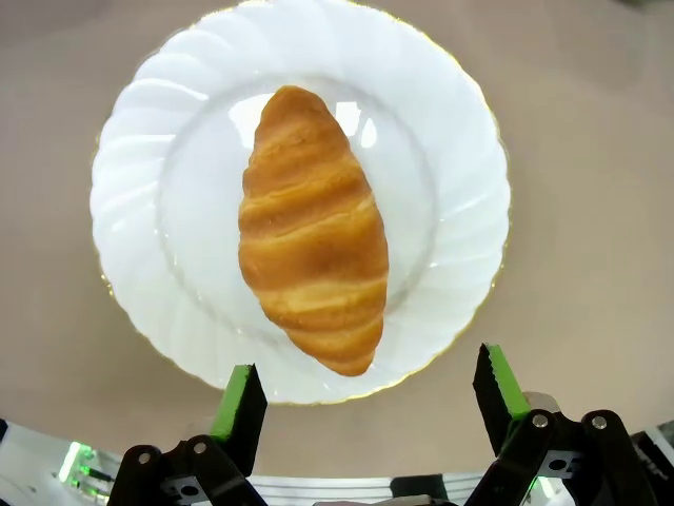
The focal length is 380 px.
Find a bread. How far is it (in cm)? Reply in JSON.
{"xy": [313, 269], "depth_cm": 15.7}
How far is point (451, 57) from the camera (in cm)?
17.0
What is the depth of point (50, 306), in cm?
21.3
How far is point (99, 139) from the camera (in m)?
0.175
